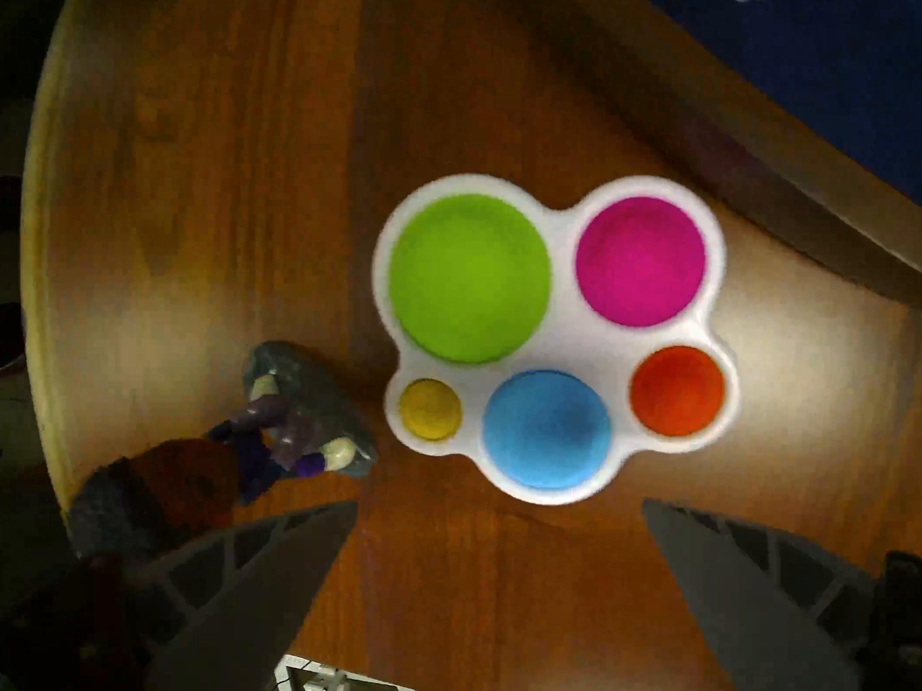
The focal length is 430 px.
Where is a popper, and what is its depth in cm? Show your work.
Position in the image: (554, 336)
Opposite edges: (398, 351), (710, 319)
Apparent size = √((710 - 398)² + (351 - 319)²) = 314 px
Actual size ≈ 11.5 cm
Depth = focal length · actual size / apparent size = 430 · 11.5 / 314 = 15.7 cm
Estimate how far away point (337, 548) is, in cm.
10.2
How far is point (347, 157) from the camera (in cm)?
15.6
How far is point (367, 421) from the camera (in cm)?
18.2
